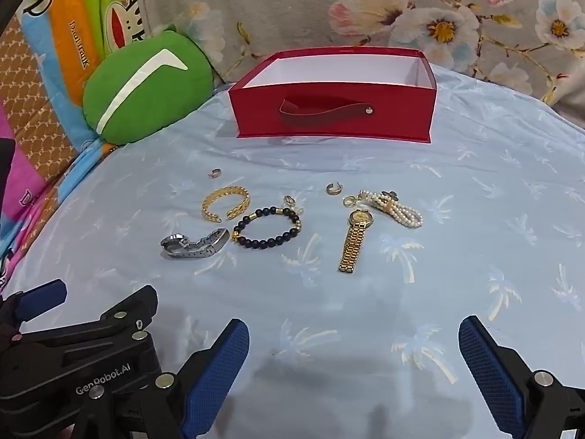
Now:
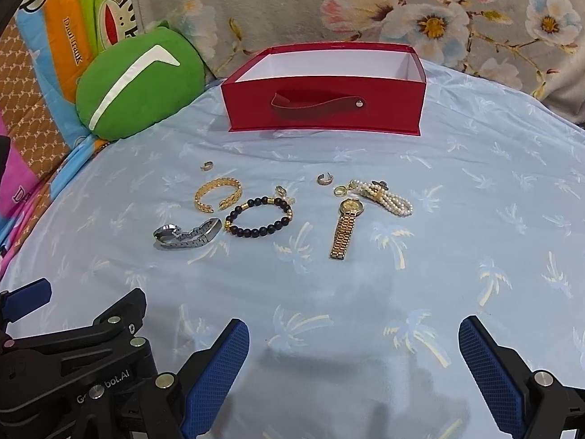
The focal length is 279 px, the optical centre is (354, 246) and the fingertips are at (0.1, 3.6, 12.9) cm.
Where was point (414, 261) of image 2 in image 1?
[423, 275]
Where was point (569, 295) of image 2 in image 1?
[578, 308]
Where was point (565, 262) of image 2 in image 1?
[574, 274]
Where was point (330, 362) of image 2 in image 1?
[336, 377]
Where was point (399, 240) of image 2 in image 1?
[409, 253]
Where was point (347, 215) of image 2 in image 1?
[357, 227]
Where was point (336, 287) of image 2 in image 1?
[344, 301]
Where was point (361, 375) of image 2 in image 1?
[366, 390]
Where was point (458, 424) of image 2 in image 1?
out of view
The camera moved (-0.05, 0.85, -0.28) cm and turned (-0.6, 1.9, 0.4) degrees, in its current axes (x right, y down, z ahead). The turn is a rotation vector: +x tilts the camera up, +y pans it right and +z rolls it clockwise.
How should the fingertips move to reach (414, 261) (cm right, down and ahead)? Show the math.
Match in image 1: (423, 275)
Lens distortion: small
Corrected for the turn = (423, 275) rotated by (0.6, -1.9, -0.4) degrees = (413, 271)
Parallax in y = 271 − 261 = 10 px
Pixels from centre = 271 − 246 = 25 px
Depth = (focal length × move down − pixels from centre × move ahead) / parallax = (279 × 0.85 − 25 × (-0.28)) / 10 = (237.15 − (-7)) / 10 = 244.15 / 10 = 24.4 cm
Right of the camera = (x − centre x) × depth / focal length = (414 − 354) × 24.4 / 279 = 5.2 cm
Down from the camera = (y − centre y) × depth / focal length = (261 − 246) × 24.4 / 279 = 1.3 cm
Offset = (right, down, depth) − fingertips = (5.2, 1.3, 24.4) − (0.1, 3.6, 12.9) = (5.1, -2.3, 11.5) cm
Would the fingertips close on that exact spot? no
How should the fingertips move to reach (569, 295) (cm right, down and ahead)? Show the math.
Match in image 1: (578, 308)
Lens distortion: too large to triangulate
Estimated depth ≈ 21.8 cm
Right of the camera ≈ 21.8 cm
Down from the camera ≈ 4.9 cm
Offset = (right, down, depth) − fingertips = (21.8, 4.9, 21.8) − (0.1, 3.6, 12.9) = (21.7, 1.3, 8.9) cm
Would the fingertips close on that exact spot? no
